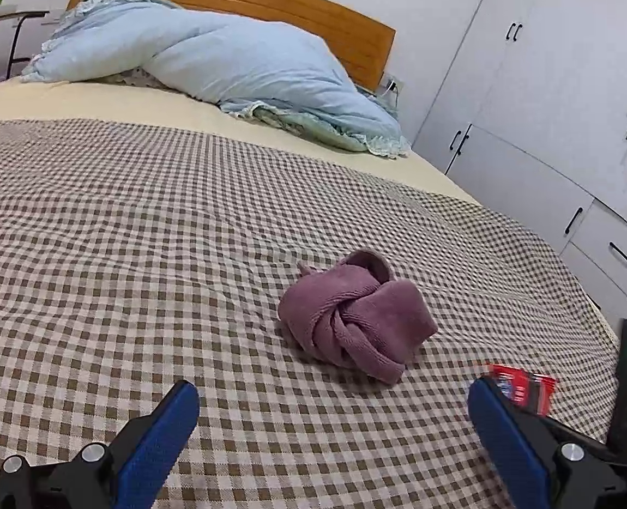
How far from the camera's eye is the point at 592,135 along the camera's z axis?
885 millimetres

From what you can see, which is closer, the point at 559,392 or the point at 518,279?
the point at 559,392

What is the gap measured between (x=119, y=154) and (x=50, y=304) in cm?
30.2

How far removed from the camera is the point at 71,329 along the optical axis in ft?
0.55

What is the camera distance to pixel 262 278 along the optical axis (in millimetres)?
286

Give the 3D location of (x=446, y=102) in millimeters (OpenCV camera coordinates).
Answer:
(770, -922, 1741)

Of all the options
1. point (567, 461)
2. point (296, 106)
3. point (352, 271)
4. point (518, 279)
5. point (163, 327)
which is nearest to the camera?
point (567, 461)

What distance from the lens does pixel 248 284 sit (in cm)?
27.2

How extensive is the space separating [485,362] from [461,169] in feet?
5.00

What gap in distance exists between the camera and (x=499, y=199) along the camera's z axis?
1.33 meters

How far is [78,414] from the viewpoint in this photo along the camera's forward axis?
0.13m

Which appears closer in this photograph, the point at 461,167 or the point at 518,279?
the point at 518,279

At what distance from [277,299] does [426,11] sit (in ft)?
6.70

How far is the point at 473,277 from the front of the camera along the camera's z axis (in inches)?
17.98

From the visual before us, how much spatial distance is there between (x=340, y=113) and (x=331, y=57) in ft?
1.14

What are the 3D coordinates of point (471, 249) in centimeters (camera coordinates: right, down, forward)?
(28.0, -1.4, 55.3)

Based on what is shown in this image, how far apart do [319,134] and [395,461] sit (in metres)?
0.79

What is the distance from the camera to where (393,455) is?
6.93 inches

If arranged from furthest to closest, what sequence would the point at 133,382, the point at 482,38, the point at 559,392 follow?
the point at 482,38, the point at 559,392, the point at 133,382

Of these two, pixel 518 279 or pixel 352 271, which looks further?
pixel 518 279

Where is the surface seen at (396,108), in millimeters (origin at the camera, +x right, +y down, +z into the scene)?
(456, -840, 1739)

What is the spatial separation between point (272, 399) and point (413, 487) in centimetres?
10.2

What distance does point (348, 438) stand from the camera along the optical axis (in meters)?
0.18
